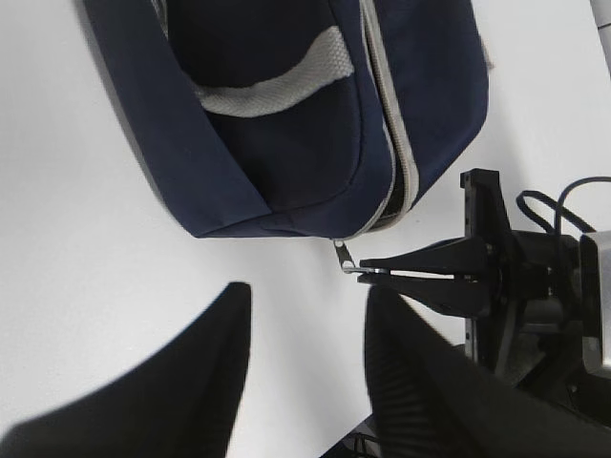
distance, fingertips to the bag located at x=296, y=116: 4.3 inches
